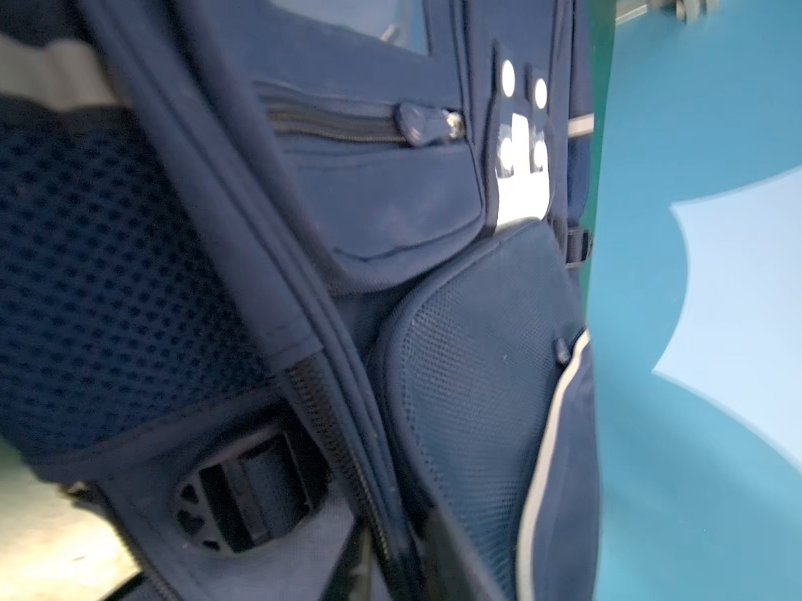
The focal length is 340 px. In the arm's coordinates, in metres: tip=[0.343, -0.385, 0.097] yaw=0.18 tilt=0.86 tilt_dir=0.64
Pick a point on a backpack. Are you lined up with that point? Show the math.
Backpack: pixel (125, 322)
Spot straight below the gripper: (400, 502)
Gap right in the picture ≈ -0.054 m
Gap up in the picture ≈ 0.051 m
Picture right, in the arm's axes = (cos(yaw), sin(yaw)) = (cos(0.18), sin(0.18)) = (0.984, 0.179)
Picture up, in the arm's axes = (-sin(yaw), cos(yaw)) = (-0.179, 0.984)
Move = gap right × picture right + gap up × picture up = -0.054 × (0.984, 0.179) + 0.051 × (-0.179, 0.984) = (-0.062, 0.041) m
Target = tip + move = (0.343, -0.385) + (-0.062, 0.041) = (0.281, -0.344) m
Distance to move = √((-0.062)² + 0.041²) = 0.074 m
Lined up (within 0.02 m)? 0.074 ≥ 0.02, so no
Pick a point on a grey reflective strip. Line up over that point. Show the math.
Grey reflective strip: pixel (65, 65)
Spot straight below the gripper: (400, 502)
Gap right in the picture ≈ -0.059 m
Gap up in the picture ≈ 0.091 m
Picture right, in the arm's axes = (cos(yaw), sin(yaw)) = (cos(0.18), sin(0.18)) = (0.984, 0.179)
Picture up, in the arm's axes = (-sin(yaw), cos(yaw)) = (-0.179, 0.984)
Move = gap right × picture right + gap up × picture up = -0.059 × (0.984, 0.179) + 0.091 × (-0.179, 0.984) = (-0.074, 0.079) m
Target = tip + move = (0.343, -0.385) + (-0.074, 0.079) = (0.269, -0.306) m
Distance to move = √((-0.074)² + 0.079²) = 0.108 m
Lined up to begin with (within 0.02 m)? 0.108 ≥ 0.02, so no
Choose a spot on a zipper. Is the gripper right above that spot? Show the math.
Zipper: pixel (416, 126)
Spot straight below the gripper: (400, 502)
Gap right in the picture ≈ 0.017 m
Gap up in the picture ≈ 0.102 m
Picture right, in the arm's axes = (cos(yaw), sin(yaw)) = (cos(0.18), sin(0.18)) = (0.984, 0.179)
Picture up, in the arm's axes = (-sin(yaw), cos(yaw)) = (-0.179, 0.984)
Move = gap right × picture right + gap up × picture up = 0.017 × (0.984, 0.179) + 0.102 × (-0.179, 0.984) = (-0.002, 0.103) m
Target = tip + move = (0.343, -0.385) + (-0.002, 0.103) = (0.341, -0.282) m
Distance to move = √((-0.002)² + 0.103²) = 0.103 m
Lined up (within 0.02 m)? 0.103 ≥ 0.02, so no
